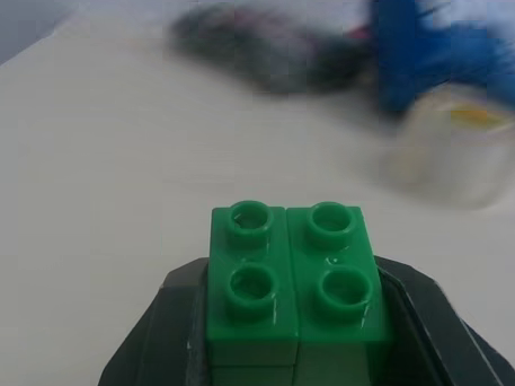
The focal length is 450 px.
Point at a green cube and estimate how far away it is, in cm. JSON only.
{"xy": [252, 322], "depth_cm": 7.4}
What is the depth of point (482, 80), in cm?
36.6
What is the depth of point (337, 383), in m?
0.081
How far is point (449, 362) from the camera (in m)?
0.061
